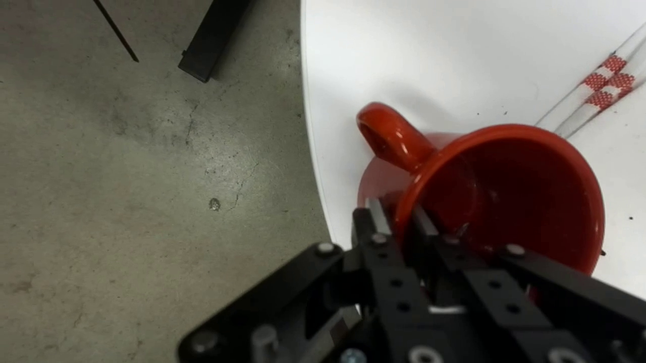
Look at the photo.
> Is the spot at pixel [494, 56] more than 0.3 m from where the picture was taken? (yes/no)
No
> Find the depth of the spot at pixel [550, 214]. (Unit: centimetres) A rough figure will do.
18 cm
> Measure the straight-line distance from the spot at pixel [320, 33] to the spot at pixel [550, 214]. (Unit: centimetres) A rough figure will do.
15 cm
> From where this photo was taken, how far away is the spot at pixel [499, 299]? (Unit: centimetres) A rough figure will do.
9 cm
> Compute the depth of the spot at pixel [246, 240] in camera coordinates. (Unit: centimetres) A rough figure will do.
102 cm
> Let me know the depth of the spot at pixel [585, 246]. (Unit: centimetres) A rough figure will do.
16 cm
